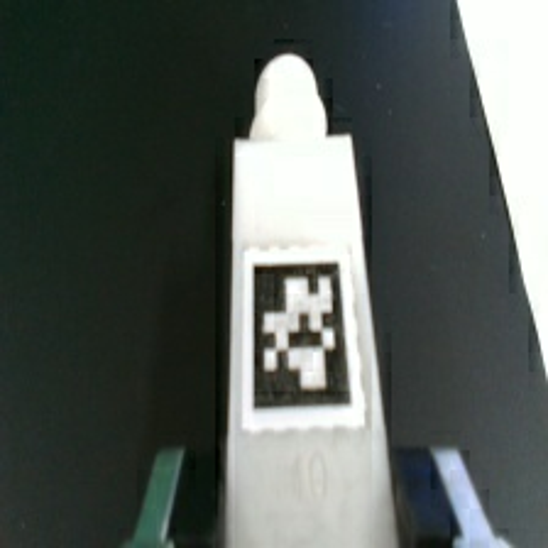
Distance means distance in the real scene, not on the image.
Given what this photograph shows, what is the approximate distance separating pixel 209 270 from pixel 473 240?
0.293 feet

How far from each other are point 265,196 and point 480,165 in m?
0.10

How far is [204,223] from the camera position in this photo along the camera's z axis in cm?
12.8

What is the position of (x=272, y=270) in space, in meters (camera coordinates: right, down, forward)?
(-0.001, 0.000, 0.074)

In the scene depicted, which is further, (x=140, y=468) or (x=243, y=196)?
(x=140, y=468)

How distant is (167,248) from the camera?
12.4cm

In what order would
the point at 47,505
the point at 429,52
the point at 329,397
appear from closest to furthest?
the point at 329,397, the point at 47,505, the point at 429,52

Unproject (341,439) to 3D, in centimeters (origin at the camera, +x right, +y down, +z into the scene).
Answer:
(1.0, 1.5, 6.2)

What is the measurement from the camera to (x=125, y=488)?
99 mm

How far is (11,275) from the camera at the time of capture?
0.12 m

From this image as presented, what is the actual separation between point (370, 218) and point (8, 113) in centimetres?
13.1

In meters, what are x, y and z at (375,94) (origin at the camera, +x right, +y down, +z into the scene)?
(0.039, -0.039, 0.155)

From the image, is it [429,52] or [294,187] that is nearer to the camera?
[294,187]

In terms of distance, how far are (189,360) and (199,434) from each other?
13 millimetres

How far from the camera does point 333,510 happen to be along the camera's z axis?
5.8 centimetres

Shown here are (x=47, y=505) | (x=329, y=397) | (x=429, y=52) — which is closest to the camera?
(x=329, y=397)

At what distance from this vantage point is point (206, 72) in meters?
0.15

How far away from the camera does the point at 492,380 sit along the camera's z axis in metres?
0.12

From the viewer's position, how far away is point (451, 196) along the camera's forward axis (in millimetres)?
139

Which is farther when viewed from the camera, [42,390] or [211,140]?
[211,140]

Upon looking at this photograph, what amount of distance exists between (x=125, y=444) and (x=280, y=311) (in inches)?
2.09

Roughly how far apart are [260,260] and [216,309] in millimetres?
47

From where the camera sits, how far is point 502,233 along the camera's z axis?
0.13 metres
